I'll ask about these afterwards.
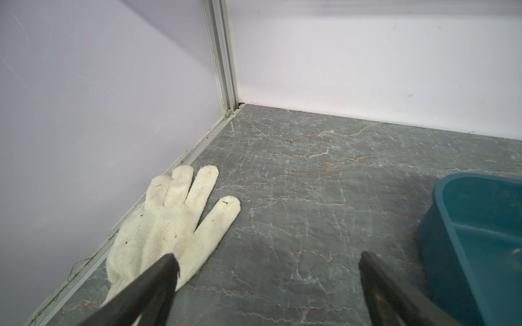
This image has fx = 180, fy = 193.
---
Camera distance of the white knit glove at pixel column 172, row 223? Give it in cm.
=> 22.5
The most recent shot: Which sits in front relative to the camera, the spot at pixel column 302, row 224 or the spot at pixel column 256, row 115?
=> spot at pixel column 302, row 224
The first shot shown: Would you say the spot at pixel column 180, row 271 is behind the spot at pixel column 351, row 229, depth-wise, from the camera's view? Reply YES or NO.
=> NO
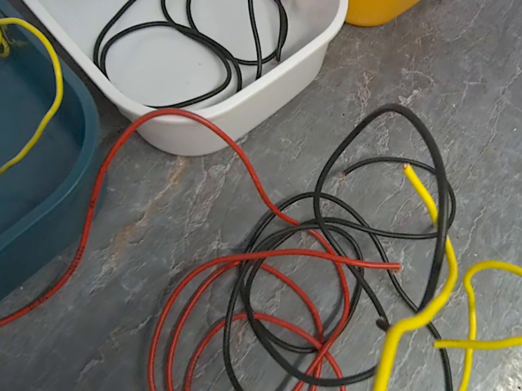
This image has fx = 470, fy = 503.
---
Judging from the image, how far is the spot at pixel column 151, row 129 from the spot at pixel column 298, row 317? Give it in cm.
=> 13.1
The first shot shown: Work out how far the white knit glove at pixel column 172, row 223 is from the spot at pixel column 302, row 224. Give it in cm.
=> 16.0
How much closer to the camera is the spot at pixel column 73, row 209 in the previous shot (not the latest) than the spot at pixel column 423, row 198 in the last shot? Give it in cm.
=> 8.9
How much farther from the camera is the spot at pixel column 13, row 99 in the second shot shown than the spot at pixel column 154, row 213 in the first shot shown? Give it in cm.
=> 9.9
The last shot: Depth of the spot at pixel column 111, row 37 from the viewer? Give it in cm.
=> 35.3
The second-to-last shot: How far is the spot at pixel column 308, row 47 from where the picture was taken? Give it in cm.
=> 37.8
